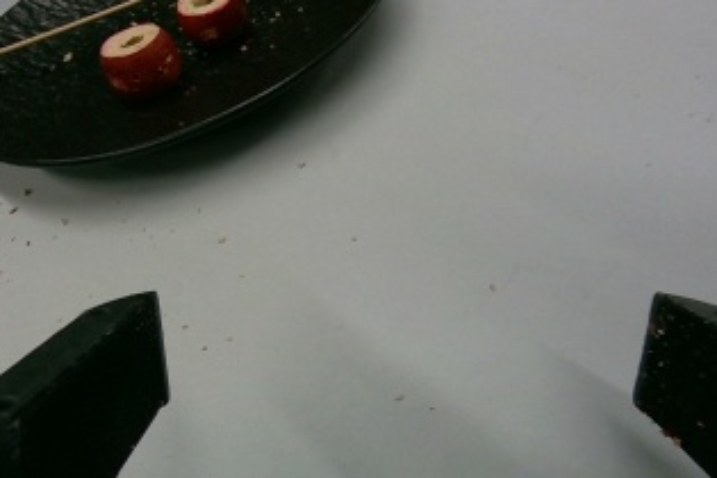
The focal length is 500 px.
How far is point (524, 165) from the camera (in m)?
0.15
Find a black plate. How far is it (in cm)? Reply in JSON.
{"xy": [37, 112], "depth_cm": 20.8}
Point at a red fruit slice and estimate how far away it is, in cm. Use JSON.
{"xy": [139, 51], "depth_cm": 19.0}
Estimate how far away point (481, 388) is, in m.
0.12
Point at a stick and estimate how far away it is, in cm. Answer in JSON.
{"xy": [30, 39], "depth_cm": 24.4}
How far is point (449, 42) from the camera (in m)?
0.20
